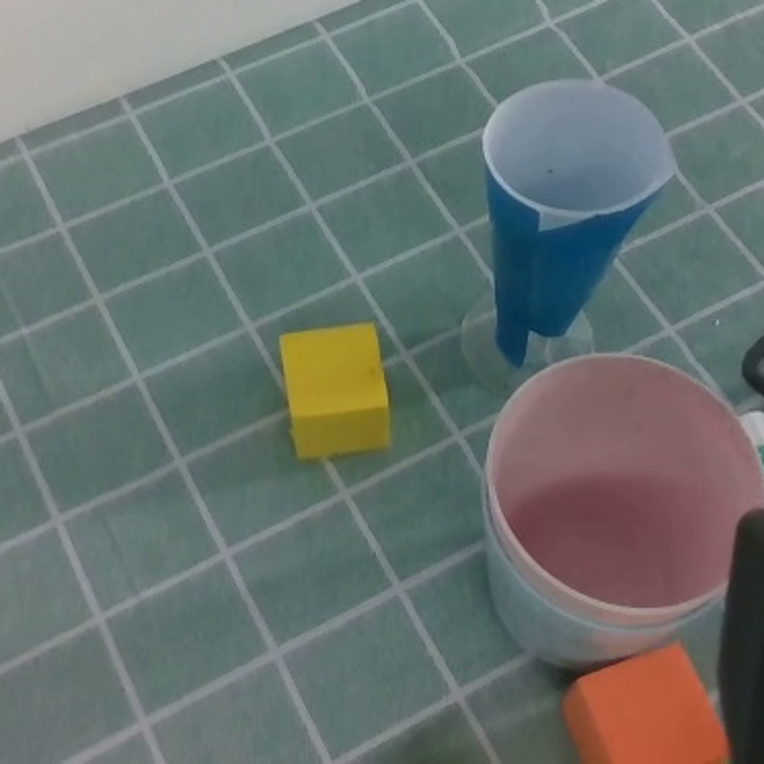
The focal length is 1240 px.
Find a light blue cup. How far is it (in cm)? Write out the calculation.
Position in the image: (551, 617)
Endpoints: (617, 355), (633, 656)
Size in pixels = sqrt((633 - 617)^2 + (656 - 355)^2) = 301 px
Physical size ≈ 9.4 cm
Depth = focal length * physical size / size in pixels = 1240 * 9.4 / 301 = 38.7 cm
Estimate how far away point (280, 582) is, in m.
0.449
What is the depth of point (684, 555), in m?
0.412
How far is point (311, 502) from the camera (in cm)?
46.6
